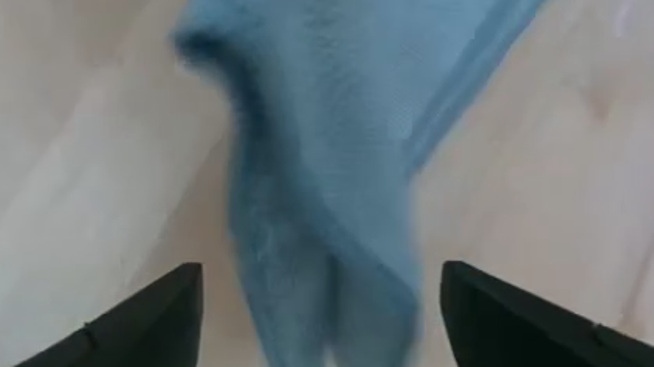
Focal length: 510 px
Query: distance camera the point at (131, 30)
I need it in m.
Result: 0.176 m from the camera.
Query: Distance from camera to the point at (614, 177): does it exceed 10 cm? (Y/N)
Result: Y
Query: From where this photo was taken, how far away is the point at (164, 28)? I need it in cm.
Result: That's 18.0 cm.
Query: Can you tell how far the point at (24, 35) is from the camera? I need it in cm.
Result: Looks like 16.5 cm.
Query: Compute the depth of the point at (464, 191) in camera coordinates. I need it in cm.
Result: I'd estimate 21.2 cm.
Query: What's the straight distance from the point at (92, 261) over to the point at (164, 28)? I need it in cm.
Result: Estimated: 8.7 cm.
